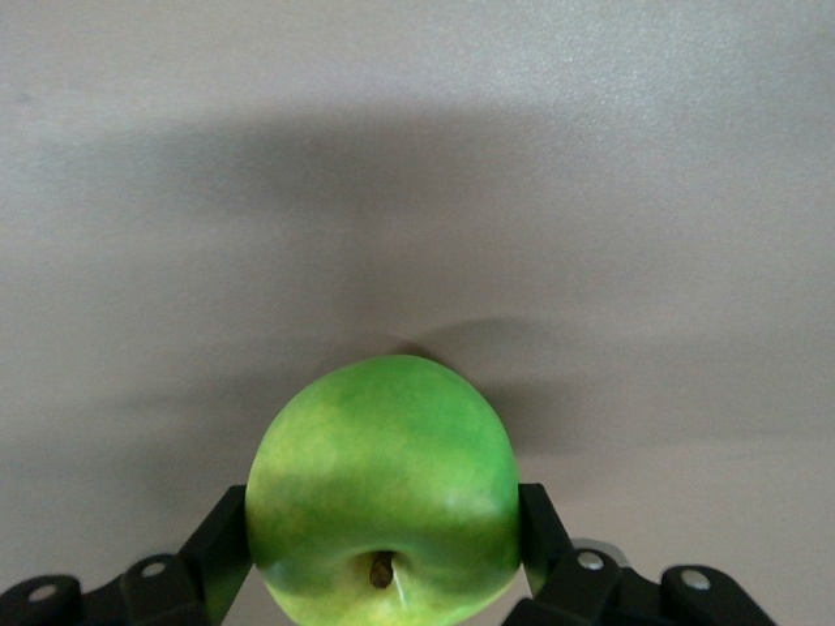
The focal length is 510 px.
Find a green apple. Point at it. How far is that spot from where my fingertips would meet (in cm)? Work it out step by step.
Where the fingertips would meet: pixel (387, 498), depth ≈ 16.4 cm
Green apple: pixel (384, 483), depth ≈ 12.2 cm
Forward = object depth − fingertip depth = 12.2 − 16.4 = -4.2 cm
Right of the fingertips ≈ 0.2 cm
Down from the fingertips ≈ -1.9 cm
Straight-line distance = √(forward² + right² + down²) = √((-4.2)² + 0.2² + (-1.9)²) = 4.6 cm
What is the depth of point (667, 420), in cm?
18.8
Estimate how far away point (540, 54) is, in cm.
14.9
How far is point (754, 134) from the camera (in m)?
0.152
